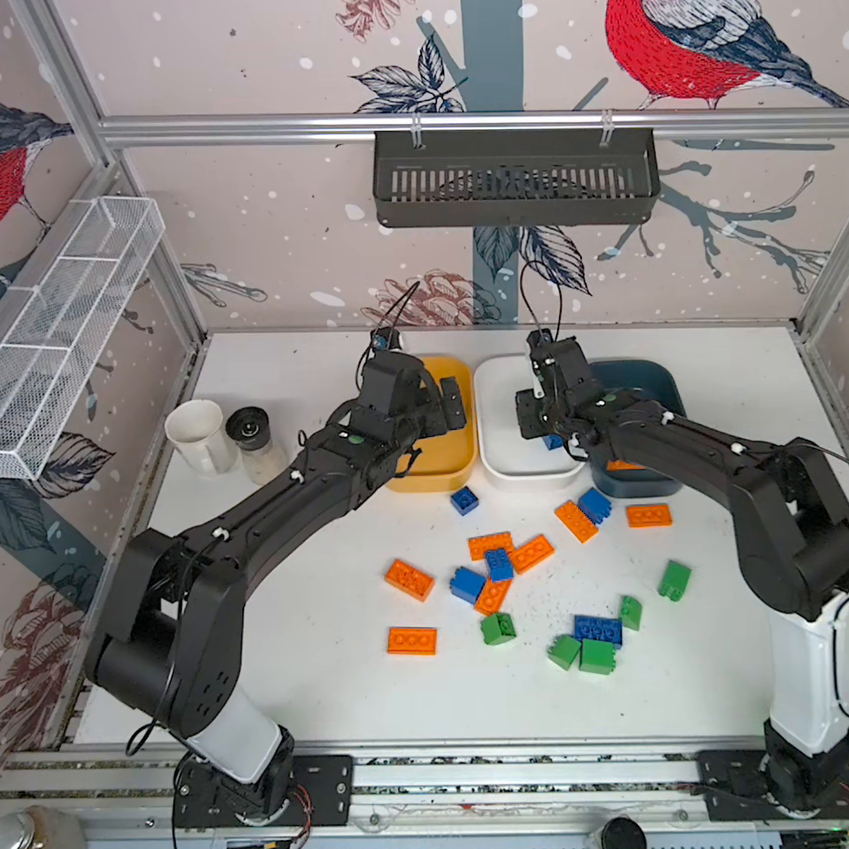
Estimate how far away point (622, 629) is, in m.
0.853
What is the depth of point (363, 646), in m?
0.861
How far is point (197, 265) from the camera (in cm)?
116.3
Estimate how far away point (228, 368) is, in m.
1.178
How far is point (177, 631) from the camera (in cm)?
48.0
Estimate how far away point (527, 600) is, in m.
0.896
